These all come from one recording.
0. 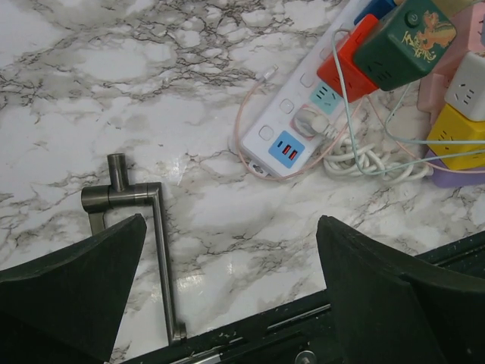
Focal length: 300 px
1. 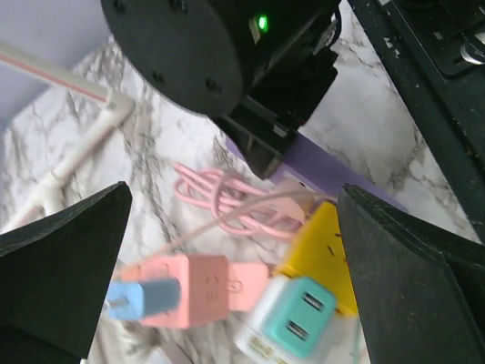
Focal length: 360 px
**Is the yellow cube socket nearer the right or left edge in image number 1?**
right

